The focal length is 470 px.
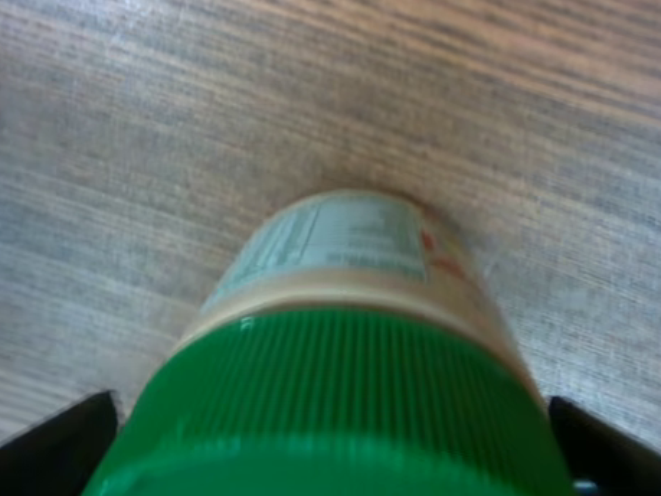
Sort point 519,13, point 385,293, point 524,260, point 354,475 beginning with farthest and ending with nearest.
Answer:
point 524,260 > point 519,13 > point 385,293 > point 354,475

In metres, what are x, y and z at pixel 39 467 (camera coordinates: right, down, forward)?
(-0.043, 0.033, 0.069)

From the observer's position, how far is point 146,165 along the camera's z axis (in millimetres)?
121

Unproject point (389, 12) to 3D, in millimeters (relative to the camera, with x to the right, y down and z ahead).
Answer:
(13, -52, 102)

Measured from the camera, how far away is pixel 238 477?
46 mm

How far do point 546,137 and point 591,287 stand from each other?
0.042 m

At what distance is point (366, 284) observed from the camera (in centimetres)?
7.0

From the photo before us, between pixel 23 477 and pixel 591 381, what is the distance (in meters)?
0.136

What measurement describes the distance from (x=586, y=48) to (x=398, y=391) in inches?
3.58

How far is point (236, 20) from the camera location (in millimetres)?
106

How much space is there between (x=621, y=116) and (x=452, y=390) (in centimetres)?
8.6

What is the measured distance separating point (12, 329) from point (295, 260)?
0.118m

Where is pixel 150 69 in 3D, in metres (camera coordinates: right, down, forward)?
(-0.043, -0.043, 0.111)

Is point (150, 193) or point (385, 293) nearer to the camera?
point (385, 293)

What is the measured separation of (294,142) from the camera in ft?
0.377

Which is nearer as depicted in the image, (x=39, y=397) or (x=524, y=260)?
(x=524, y=260)

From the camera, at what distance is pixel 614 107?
0.105 m

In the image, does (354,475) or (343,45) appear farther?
(343,45)

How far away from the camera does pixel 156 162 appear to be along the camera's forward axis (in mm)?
120

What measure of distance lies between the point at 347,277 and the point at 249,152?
0.059 m

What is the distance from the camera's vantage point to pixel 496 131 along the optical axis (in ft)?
0.360

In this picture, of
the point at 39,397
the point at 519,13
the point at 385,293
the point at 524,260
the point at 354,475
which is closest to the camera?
the point at 354,475

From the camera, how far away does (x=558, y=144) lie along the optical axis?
0.109m
